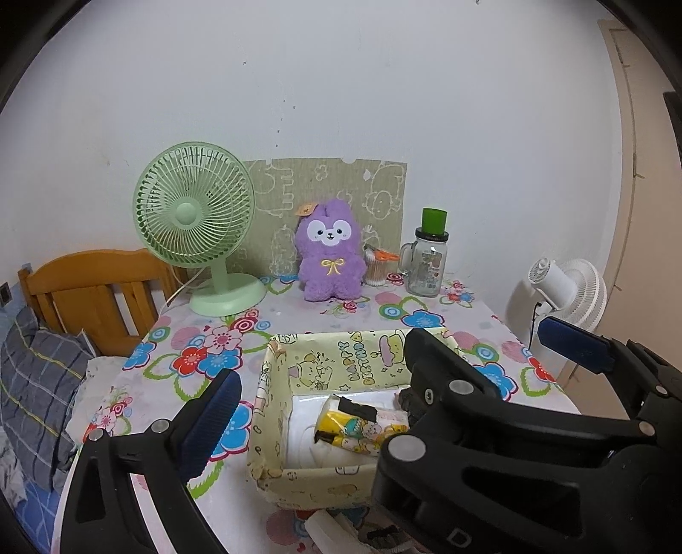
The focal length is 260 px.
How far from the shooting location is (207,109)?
1.396 feet

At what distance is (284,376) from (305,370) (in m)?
0.026

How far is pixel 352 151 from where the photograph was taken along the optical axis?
0.528 meters

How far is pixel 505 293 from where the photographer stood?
2.502 feet

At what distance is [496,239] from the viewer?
2.198 feet

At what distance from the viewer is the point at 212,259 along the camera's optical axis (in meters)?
0.414

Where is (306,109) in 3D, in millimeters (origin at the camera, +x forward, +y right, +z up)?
(468, -82, 416)

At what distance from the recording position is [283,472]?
0.436 feet

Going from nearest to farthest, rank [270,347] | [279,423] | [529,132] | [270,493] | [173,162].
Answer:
[270,493] → [279,423] → [270,347] → [173,162] → [529,132]

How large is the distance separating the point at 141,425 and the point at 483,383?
1.206ft

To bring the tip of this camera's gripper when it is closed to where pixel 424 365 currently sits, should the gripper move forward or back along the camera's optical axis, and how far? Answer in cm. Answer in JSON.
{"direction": "back", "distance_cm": 4.5}

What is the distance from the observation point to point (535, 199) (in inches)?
24.43

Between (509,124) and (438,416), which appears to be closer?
(438,416)

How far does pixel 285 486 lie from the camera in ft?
0.432

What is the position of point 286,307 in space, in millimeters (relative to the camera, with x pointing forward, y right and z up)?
(506, -112, -19)

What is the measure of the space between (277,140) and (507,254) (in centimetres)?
71.7

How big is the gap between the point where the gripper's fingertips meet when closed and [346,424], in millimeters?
92

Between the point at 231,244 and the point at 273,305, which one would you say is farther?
the point at 273,305

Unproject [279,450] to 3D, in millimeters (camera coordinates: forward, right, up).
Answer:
(190, -54, -128)

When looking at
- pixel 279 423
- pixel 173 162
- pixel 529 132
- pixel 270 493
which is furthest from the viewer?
pixel 529 132

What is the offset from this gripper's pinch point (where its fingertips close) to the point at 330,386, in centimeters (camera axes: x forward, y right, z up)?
(15.9, -1.5, -6.7)

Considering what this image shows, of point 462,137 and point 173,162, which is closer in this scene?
point 173,162

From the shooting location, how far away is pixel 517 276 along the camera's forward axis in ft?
2.425

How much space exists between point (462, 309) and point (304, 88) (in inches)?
23.52

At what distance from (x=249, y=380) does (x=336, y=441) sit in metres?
0.174

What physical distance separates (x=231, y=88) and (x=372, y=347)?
0.616m

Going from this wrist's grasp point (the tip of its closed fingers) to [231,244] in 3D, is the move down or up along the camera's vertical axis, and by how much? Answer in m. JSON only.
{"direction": "up", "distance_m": 0.125}
